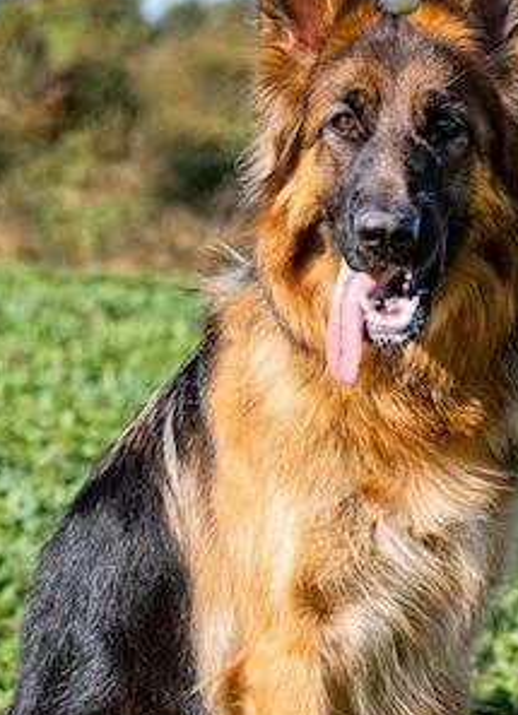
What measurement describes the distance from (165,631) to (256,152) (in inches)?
46.8

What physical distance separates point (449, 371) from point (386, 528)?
1.38 feet

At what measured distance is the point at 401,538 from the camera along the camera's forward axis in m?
4.04

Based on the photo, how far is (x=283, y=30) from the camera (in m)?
4.37

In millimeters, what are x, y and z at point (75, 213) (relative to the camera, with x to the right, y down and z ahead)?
(-2038, -1609, 20058)

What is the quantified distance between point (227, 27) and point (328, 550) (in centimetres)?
1782

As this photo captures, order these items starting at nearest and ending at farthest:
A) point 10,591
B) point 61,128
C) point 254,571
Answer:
point 254,571, point 10,591, point 61,128

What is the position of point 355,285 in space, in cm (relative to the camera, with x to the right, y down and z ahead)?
(22, -17, 408)

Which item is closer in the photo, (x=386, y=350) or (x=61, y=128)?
(x=386, y=350)

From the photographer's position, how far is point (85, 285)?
17.1 meters

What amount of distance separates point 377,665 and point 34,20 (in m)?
18.1

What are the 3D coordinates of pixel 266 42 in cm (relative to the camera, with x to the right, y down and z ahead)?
(2, -77, 437)

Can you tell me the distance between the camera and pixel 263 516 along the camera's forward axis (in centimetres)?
408

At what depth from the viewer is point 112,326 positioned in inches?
576

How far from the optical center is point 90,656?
4.36 metres

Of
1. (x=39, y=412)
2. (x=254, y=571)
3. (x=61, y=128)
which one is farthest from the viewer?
(x=61, y=128)

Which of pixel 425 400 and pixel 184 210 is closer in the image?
pixel 425 400

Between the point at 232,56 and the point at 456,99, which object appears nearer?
the point at 456,99

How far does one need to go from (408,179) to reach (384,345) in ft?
1.28

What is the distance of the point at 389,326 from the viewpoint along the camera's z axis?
408 centimetres

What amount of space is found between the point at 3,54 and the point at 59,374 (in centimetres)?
949

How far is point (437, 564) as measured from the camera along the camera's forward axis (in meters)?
4.08

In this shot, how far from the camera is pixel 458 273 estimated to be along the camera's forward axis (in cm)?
424
